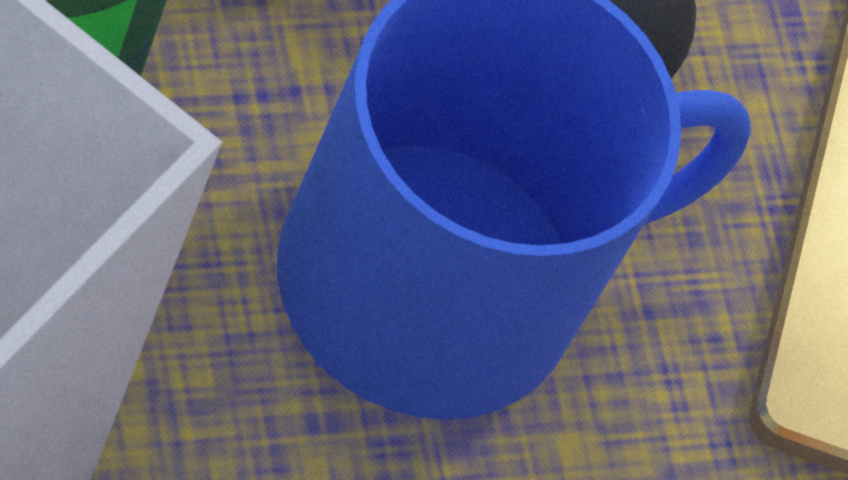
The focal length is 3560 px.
Of point (20,111) and the mug at (496,164), the lower depth value goes to point (20,111).
Of point (516,155) and point (198,181), the lower depth value goes to point (198,181).
Of point (5,247) and point (631,291), the lower depth value goes to point (5,247).
As the crow flies, the mug at (496,164) to point (516,155) is 10 millimetres.
Along the camera's viewing axis, point (471,363) is 981 millimetres out.
The picture puts point (654,334) at a depth of 1043 millimetres.
